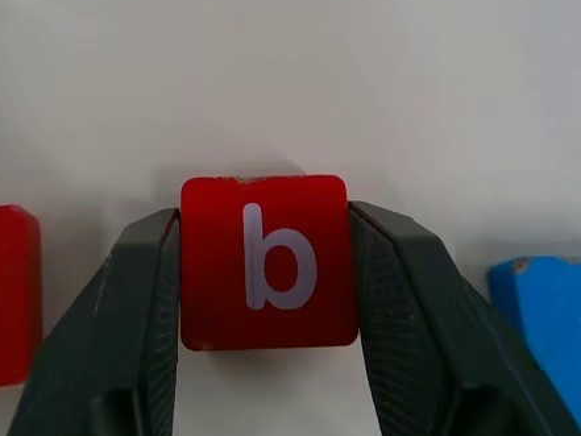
The camera depth at the spot at column 290, row 171 is 5 inches.
The photo places the spot at column 362, row 246 at a depth of 4 inches.
As for the spot at column 171, row 231 and the spot at column 272, row 109, the farther away is the spot at column 272, row 109.
The range from the camera to the spot at column 344, row 215 is 4 inches.
Seen from the camera, the spot at column 207, row 138 lies at a depth of 4 inches.
The range from the camera to the spot at column 140, row 204 is 4 inches.
